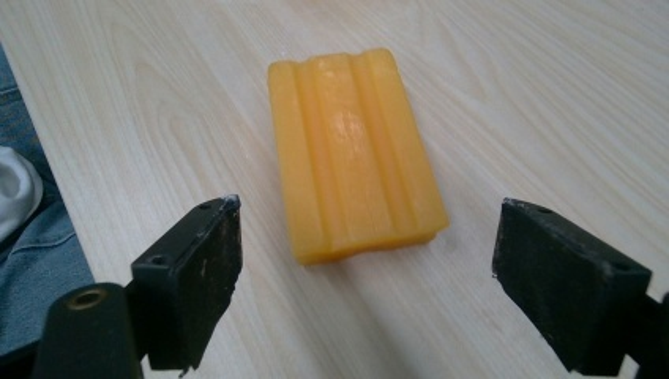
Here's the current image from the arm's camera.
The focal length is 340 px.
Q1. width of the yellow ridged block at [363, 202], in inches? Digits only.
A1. 2.7

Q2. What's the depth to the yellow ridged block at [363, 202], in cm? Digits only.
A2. 15.4

